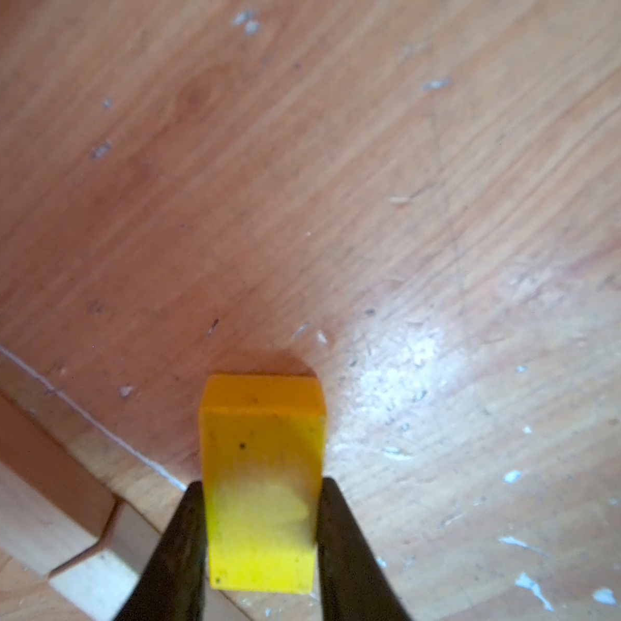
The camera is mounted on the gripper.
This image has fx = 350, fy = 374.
Up or down relative to the camera picture to get the arm pointing at the yellow block located at <264, 485>?
Answer:
Up.
